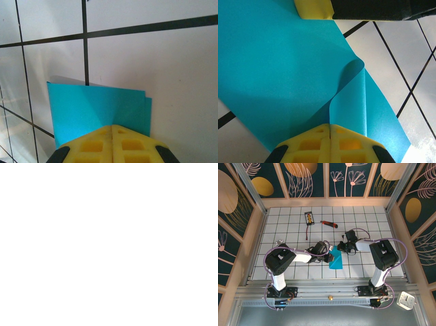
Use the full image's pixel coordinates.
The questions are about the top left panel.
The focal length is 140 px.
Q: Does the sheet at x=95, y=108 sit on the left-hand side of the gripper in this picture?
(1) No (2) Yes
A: 2
